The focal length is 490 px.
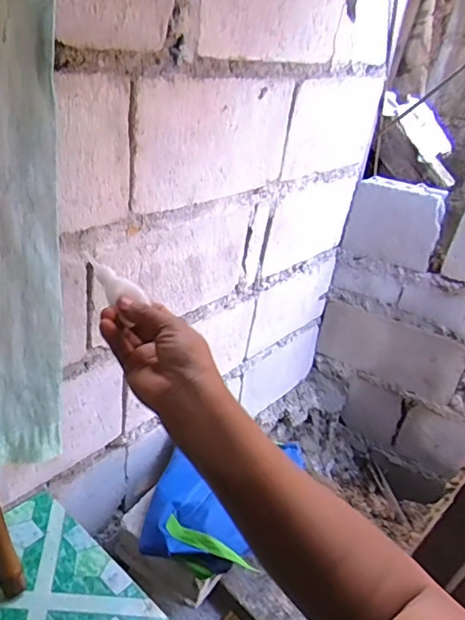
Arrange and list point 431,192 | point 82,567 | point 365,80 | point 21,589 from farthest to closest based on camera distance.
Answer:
1. point 431,192
2. point 365,80
3. point 82,567
4. point 21,589

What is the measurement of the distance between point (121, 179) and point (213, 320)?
399 mm

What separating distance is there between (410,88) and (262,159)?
985 mm

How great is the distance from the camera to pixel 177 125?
2.399 ft

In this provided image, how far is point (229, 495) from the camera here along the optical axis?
0.38 m

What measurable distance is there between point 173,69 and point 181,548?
754 mm

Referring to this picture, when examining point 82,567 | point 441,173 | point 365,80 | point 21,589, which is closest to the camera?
point 21,589

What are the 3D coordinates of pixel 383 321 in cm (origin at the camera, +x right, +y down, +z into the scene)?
(40.3, 3.5, 138.9)

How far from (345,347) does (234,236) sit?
0.66 m

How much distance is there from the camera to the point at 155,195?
0.75 m

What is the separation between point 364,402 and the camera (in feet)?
4.88

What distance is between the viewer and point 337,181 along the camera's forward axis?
4.089 ft

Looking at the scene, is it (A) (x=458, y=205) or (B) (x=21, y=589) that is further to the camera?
(A) (x=458, y=205)

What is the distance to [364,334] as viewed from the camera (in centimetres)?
143.1

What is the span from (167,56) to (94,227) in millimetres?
251

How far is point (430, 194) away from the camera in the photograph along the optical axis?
50.33 inches

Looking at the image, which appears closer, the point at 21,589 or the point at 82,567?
the point at 21,589

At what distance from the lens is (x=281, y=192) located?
1037 mm

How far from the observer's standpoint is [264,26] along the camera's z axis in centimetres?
81.7

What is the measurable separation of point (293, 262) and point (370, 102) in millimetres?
426

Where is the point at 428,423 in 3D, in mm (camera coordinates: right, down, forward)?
(529, 315, 1399)

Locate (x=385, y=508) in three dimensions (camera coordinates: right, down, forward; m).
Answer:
(0.416, 0.551, 1.385)

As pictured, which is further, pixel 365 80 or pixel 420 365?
pixel 420 365
